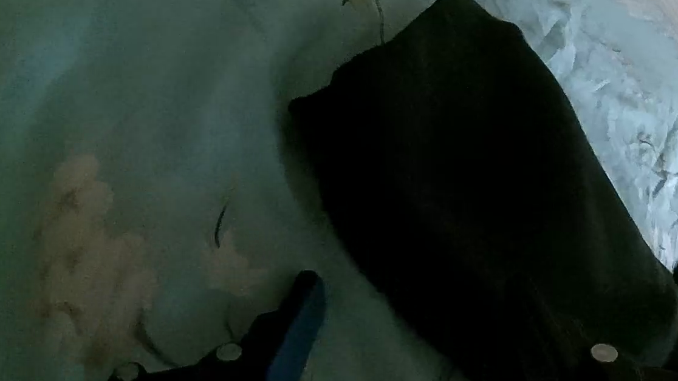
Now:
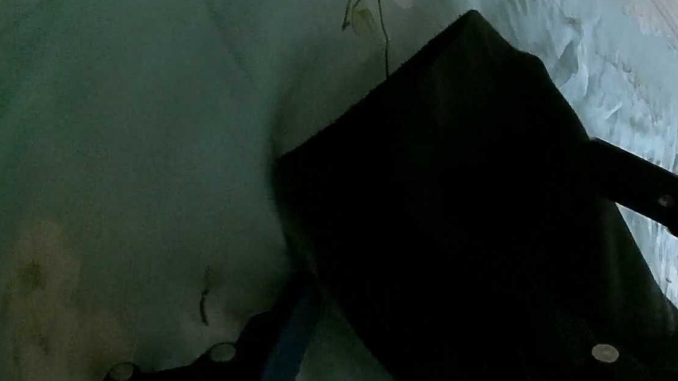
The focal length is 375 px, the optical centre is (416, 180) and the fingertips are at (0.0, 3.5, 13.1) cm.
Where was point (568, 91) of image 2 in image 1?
[554, 65]
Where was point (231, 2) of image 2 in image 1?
out of view
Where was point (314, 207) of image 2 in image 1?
[318, 148]
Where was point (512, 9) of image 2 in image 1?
out of view
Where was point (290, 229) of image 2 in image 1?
[297, 167]
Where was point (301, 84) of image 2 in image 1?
[306, 48]
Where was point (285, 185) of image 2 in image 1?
[292, 127]
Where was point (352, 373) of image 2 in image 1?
[353, 300]
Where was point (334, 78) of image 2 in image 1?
[335, 45]
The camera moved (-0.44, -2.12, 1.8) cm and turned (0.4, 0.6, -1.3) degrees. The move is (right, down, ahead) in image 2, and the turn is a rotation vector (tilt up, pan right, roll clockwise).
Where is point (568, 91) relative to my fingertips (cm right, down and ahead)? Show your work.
Match in image 1: (554, 65)
Lens distortion: too large to triangulate
Depth ≈ 27.0 cm
Right of the camera ≈ 11.9 cm
Down from the camera ≈ -7.0 cm
Offset = (right, down, depth) - fingertips = (11.9, -7.0, 27.0) - (0.0, 3.5, 13.1) = (11.9, -10.5, 13.9) cm
Between the fingers? no
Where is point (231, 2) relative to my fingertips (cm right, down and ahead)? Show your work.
Match in image 1: out of view, so can't triangulate
Depth ≈ 12.1 cm
Right of the camera ≈ -7.2 cm
Down from the camera ≈ -7.0 cm
Offset = (right, down, depth) - fingertips = (-7.2, -7.0, 12.1) - (0.0, 3.5, 13.1) = (-7.2, -10.5, -1.0) cm
Between the fingers? no
